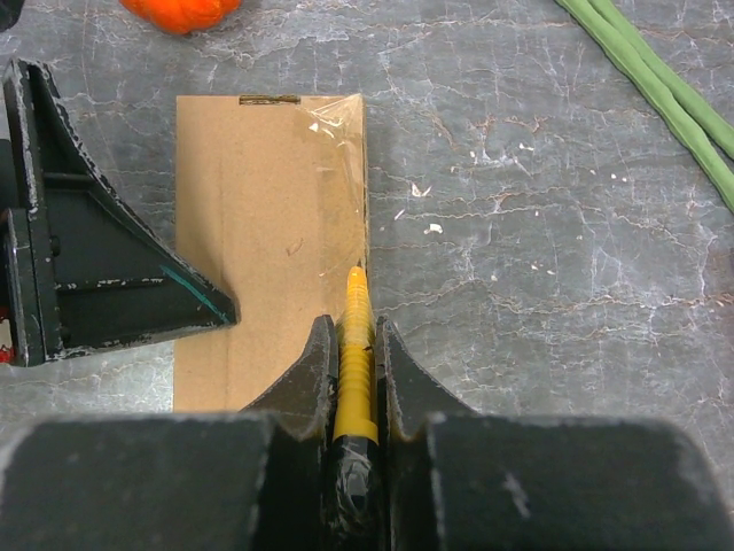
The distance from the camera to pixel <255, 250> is 21.8 cm.
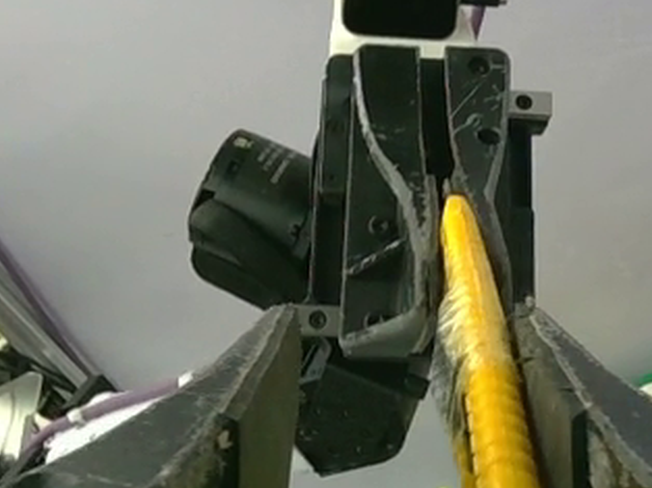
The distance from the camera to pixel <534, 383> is 12.2 cm.
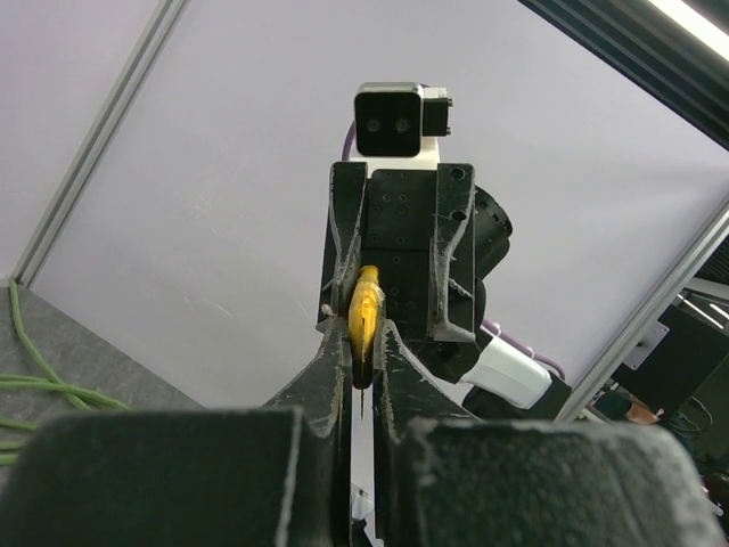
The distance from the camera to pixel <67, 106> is 74.0 cm.
